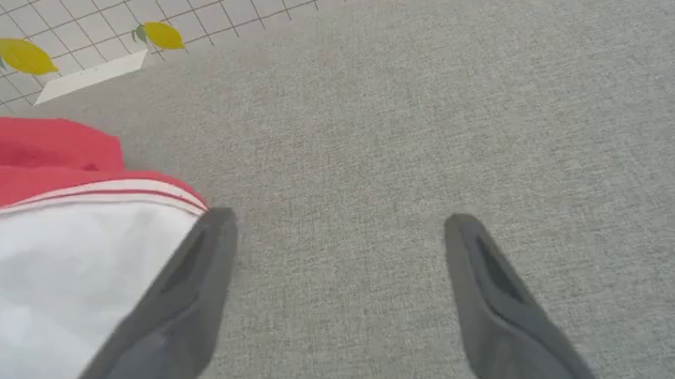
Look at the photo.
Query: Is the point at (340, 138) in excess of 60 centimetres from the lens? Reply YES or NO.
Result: NO
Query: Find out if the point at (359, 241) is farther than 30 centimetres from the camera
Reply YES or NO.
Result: NO
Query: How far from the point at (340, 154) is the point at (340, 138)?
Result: They're about 1.1 centimetres apart.
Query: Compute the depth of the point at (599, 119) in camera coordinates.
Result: The point at (599, 119) sits about 21.7 centimetres away.
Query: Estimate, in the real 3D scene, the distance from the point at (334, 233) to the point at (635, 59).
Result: The distance is about 15.4 centimetres.
